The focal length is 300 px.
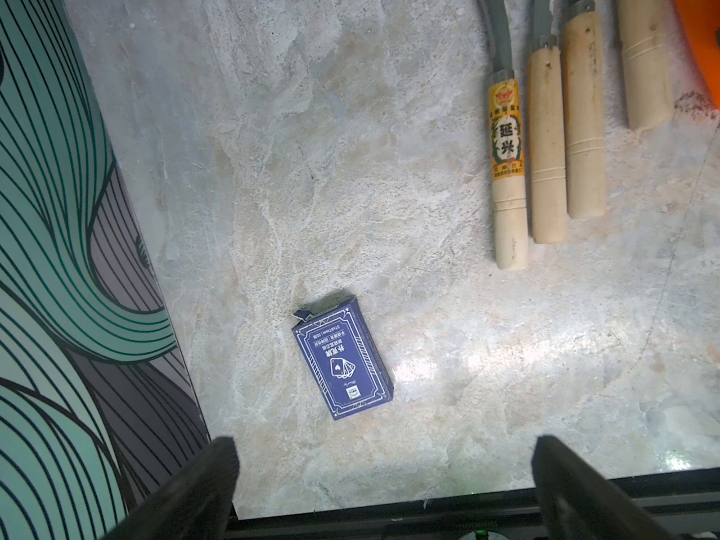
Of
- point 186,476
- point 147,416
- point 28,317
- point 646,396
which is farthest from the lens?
point 147,416

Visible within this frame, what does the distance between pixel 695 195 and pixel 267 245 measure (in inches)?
13.77

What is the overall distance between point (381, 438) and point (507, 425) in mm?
120

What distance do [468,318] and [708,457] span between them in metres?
0.24

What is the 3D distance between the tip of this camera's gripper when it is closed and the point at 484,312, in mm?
192

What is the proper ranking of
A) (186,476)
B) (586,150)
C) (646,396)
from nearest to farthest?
(186,476) < (586,150) < (646,396)

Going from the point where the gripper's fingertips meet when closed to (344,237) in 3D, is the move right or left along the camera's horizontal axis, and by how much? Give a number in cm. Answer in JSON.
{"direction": "left", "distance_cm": 2.1}

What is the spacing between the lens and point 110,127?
0.990 feet

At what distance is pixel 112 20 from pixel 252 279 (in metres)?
0.24

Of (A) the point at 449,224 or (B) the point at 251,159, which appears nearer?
(A) the point at 449,224

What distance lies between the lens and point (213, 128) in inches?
11.07

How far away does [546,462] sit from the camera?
0.08 metres

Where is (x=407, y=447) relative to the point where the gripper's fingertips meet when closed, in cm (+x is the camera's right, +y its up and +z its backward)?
(4.0, -11.1, -19.8)

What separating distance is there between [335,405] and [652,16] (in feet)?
1.16

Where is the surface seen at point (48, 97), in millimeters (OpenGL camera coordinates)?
(-289, 151, -310)

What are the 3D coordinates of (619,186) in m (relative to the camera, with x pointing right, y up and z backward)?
(0.202, 0.061, -0.220)

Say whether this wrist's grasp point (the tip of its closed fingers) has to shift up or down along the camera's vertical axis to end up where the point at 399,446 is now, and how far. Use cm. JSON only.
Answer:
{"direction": "down", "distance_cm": 11.1}

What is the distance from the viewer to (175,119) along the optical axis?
0.942 feet

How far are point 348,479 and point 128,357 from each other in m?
0.25

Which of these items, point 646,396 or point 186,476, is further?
point 646,396

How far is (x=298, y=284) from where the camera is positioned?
288mm

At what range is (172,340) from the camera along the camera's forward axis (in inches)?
15.00

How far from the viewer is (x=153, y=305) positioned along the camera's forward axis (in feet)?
1.21

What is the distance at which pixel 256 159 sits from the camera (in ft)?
0.91

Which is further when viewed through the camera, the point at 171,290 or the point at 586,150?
the point at 171,290

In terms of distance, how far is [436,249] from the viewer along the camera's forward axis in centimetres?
25.7

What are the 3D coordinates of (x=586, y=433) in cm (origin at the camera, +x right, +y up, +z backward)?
(20.4, -13.8, -25.5)
